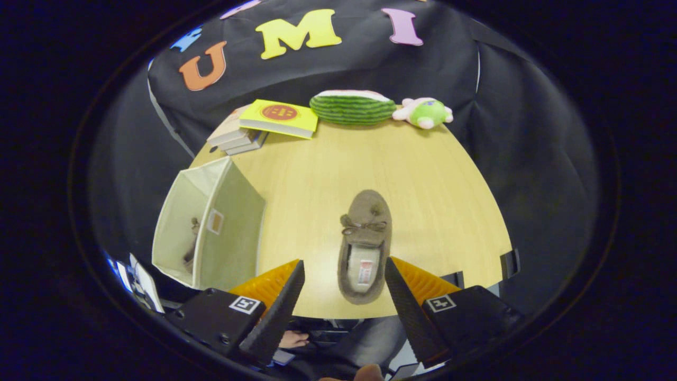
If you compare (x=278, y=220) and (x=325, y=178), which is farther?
(x=325, y=178)

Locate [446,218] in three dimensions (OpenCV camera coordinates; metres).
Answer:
(0.218, 0.052, 0.322)

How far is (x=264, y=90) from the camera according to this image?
622mm

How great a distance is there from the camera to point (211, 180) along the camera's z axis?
31.9 centimetres

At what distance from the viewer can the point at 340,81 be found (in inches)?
25.37

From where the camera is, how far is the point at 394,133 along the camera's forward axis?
55.5cm

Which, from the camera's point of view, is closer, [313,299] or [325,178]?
[313,299]

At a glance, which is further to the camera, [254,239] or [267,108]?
[267,108]

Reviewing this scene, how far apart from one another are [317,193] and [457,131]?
1069mm

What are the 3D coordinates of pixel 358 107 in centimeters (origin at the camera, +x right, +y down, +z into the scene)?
(4.7, -33.0, 48.7)

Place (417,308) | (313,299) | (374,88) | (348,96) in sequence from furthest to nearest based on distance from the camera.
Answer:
(374,88), (348,96), (313,299), (417,308)

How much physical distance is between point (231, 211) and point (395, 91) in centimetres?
91.0

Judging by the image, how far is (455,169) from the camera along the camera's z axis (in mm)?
416

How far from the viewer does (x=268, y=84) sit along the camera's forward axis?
600 millimetres

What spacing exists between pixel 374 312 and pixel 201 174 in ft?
1.581

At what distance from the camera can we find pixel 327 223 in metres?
0.357

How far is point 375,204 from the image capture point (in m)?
0.293

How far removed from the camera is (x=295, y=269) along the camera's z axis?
4.88 inches

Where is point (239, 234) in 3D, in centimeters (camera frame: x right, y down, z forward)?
(-20.5, 8.4, 29.1)

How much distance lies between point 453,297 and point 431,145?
554mm

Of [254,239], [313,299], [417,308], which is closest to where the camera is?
[417,308]

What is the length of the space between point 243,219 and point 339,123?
48.7 cm

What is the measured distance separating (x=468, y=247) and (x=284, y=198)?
0.441 m
